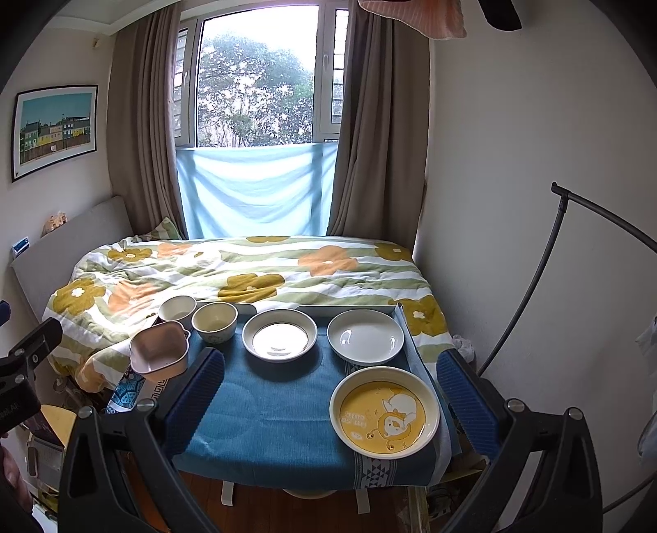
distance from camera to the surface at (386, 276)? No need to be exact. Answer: 115 centimetres
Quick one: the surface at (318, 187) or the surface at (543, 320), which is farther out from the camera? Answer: The surface at (318, 187)
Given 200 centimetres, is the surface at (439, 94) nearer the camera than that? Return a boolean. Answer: True
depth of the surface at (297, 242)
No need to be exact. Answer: 138 centimetres
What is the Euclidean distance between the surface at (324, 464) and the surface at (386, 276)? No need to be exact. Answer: 93 centimetres
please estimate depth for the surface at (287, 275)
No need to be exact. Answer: 113 centimetres
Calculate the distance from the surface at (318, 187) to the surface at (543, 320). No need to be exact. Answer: 147 centimetres
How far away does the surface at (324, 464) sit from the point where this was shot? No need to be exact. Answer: 32 centimetres
